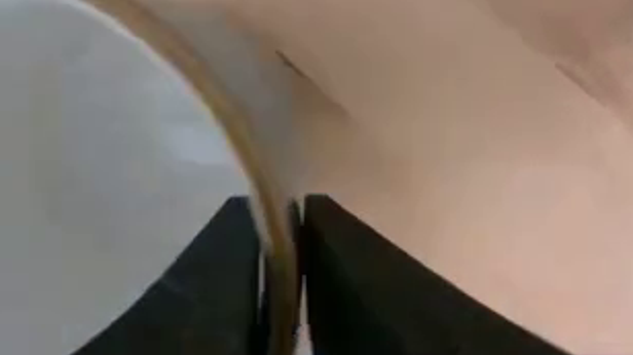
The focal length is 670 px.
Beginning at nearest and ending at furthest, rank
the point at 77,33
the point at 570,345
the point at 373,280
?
the point at 373,280 < the point at 77,33 < the point at 570,345

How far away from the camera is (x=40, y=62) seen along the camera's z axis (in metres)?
0.124

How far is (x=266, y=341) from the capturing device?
0.088 m

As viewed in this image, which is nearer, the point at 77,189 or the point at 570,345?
the point at 77,189

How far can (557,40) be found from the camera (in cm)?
17.8

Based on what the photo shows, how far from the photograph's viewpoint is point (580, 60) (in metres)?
0.178

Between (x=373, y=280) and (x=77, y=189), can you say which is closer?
(x=373, y=280)

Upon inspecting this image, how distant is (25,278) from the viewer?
0.449 ft

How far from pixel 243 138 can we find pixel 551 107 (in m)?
0.120

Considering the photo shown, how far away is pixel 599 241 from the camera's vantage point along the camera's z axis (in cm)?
19.0

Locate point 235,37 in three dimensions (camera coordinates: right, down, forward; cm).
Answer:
(-2.5, -4.2, 19.7)

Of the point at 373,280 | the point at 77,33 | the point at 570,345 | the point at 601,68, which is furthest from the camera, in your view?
the point at 570,345

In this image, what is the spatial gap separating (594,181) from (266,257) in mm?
125

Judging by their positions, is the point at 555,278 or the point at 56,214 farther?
the point at 555,278

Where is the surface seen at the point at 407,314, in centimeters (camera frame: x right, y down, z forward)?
(0.9, 1.4, 7.0)

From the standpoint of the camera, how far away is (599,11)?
17.4 centimetres

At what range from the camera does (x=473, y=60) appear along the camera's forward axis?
18.5 cm

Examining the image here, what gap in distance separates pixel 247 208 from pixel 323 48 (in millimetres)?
105

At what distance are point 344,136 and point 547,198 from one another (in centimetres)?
5.7

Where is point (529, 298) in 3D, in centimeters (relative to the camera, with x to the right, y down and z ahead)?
(5.8, 3.3, 20.0)

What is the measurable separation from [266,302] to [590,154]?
12.5 cm

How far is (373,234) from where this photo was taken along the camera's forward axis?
9.1cm

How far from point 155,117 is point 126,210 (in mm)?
22
